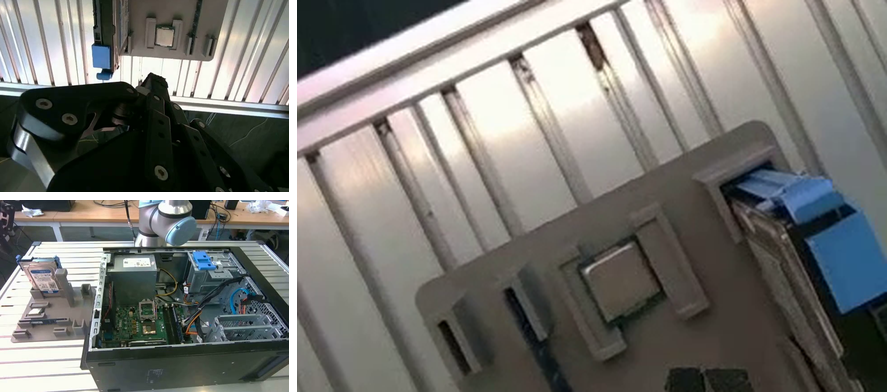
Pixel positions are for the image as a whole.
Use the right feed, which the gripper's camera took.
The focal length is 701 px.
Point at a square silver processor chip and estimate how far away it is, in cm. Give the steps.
Pixel: (616, 281)
Edges: (592, 296), (650, 267)
Size in pixels = sqrt((650 - 592)**2 + (296 - 267)**2) = 65 px
Physical size ~ 3.3 cm
Distance from the camera = focal length * physical size / size in pixels = 701 * 3.3 / 65 = 35.6 cm
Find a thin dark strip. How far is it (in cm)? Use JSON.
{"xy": [555, 375], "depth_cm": 35.2}
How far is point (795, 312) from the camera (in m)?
0.288
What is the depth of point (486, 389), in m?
0.362
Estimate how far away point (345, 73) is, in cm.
37.0
